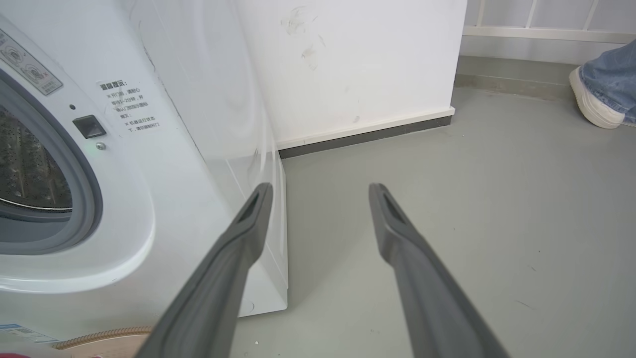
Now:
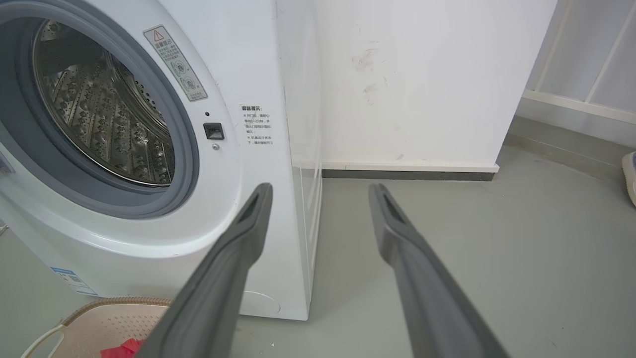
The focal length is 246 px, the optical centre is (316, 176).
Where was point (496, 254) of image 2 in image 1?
[465, 196]
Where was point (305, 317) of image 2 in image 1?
[284, 306]
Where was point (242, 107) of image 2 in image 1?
[101, 86]
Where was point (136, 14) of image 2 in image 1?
out of view
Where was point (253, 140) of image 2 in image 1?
[134, 126]
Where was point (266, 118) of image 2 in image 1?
[137, 94]
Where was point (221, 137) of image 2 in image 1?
[102, 132]
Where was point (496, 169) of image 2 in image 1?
[452, 111]
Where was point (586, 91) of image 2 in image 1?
[525, 16]
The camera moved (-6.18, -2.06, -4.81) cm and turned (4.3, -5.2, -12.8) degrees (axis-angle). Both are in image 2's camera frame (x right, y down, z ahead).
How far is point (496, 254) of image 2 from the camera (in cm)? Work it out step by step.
In image 1: (465, 196)
Lens distortion: small
Corrected for the turn = (465, 196) rotated by (-4.3, 5.2, 12.8) degrees = (489, 254)
Disparity in x = 489 - 496 = -7 px, too small to triangulate
Depth ≈ 70.2 cm
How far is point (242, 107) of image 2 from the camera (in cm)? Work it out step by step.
In image 1: (101, 86)
Lens distortion: too large to triangulate
Depth ≈ 27.2 cm
